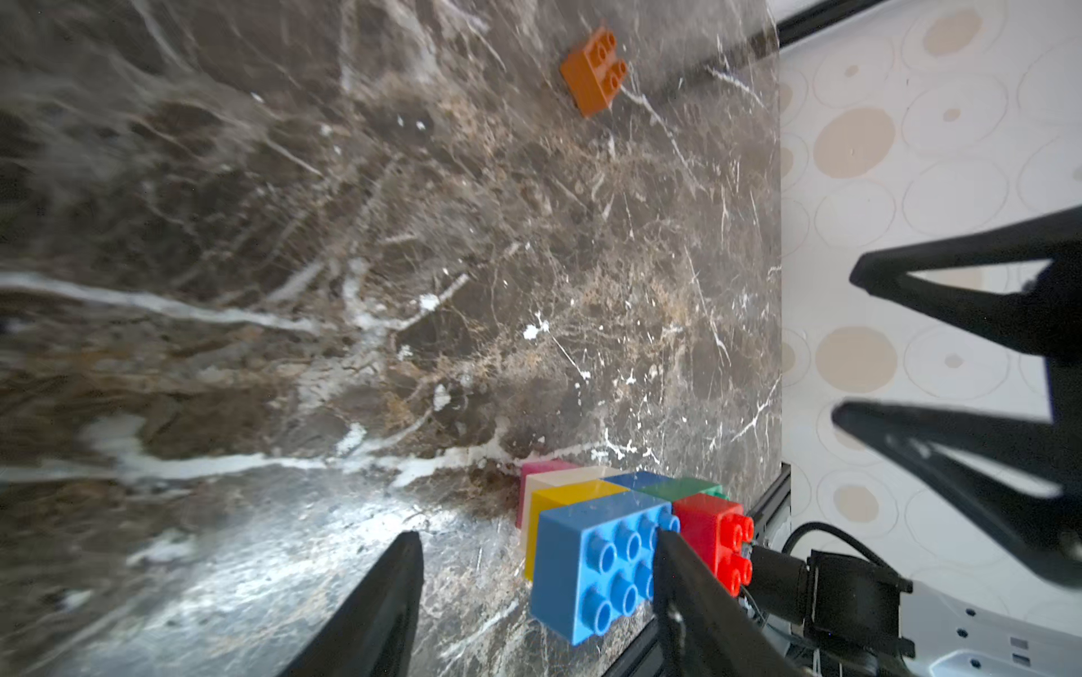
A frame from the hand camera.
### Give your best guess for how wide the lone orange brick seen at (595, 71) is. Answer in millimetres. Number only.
39

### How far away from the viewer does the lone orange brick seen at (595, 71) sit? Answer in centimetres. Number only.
22.3

